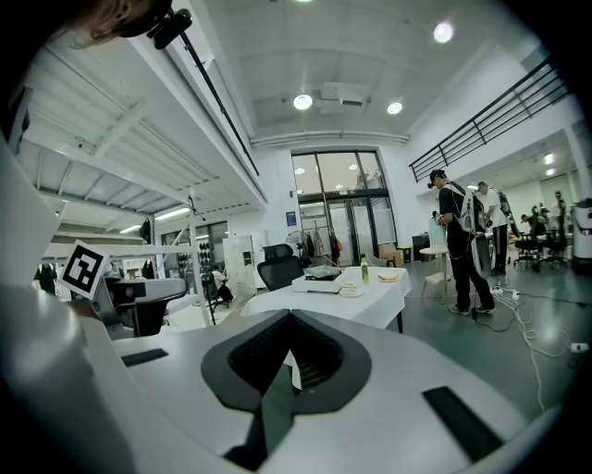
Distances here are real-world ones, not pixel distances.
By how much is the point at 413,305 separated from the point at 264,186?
4.79 metres

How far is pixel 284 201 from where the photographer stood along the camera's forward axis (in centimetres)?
439.4

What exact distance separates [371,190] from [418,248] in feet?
8.56

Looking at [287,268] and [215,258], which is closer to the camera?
[287,268]

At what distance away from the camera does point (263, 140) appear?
4.09 m

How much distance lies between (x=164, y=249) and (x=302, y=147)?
5.17m

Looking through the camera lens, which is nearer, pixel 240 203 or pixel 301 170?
pixel 240 203

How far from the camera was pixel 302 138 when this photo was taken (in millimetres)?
4197

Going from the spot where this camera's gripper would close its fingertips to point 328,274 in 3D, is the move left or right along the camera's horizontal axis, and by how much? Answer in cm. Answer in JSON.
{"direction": "right", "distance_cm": 23.5}

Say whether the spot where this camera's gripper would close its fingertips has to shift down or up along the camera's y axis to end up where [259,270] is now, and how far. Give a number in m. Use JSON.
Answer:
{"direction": "down", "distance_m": 0.197}

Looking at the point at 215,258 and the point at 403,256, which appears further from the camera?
the point at 215,258

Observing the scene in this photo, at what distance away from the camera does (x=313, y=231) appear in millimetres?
4253

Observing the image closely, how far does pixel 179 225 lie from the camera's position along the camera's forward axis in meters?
3.89

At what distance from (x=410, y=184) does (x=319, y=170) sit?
11.909 feet

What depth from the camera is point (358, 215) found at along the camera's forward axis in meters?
4.57

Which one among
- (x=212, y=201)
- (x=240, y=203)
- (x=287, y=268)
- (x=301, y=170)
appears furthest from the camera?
(x=301, y=170)

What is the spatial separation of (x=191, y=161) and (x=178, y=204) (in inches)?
52.98

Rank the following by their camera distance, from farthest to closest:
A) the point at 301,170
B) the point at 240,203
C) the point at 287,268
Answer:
1. the point at 301,170
2. the point at 240,203
3. the point at 287,268

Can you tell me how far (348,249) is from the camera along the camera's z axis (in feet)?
14.78

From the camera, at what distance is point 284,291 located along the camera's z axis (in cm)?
102.1

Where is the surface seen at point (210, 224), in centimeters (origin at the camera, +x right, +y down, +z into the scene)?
(-295.1, -58.8, 462.3)

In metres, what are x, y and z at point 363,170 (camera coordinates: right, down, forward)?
(2.710, -2.684, 4.716)

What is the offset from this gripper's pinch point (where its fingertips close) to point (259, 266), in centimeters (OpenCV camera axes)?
(-27.0, 16.1, 104.9)

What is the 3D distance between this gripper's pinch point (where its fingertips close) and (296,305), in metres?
0.70

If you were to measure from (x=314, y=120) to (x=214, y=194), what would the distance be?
163.63 inches

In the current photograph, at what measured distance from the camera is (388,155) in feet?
14.32

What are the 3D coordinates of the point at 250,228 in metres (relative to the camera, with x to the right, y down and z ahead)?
(-1.348, -0.402, 4.370)
